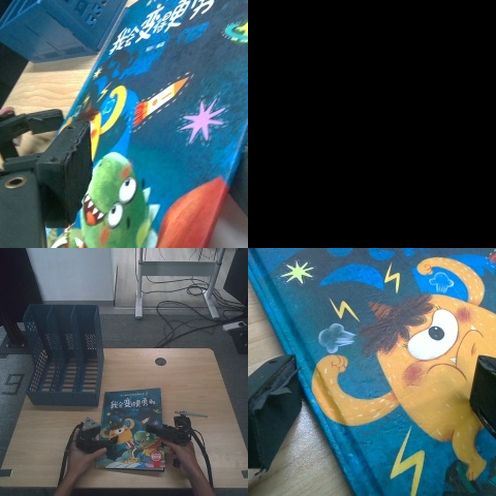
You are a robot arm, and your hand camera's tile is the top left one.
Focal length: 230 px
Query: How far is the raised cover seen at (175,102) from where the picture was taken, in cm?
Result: approximately 13.2 cm
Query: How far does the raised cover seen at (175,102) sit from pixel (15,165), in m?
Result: approximately 0.136 m
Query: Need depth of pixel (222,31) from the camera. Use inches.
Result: approximately 4.5 in
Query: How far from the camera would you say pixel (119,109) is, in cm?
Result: approximately 18.0 cm
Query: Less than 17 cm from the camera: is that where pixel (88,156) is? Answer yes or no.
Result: yes
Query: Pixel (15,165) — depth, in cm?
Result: approximately 18.7 cm
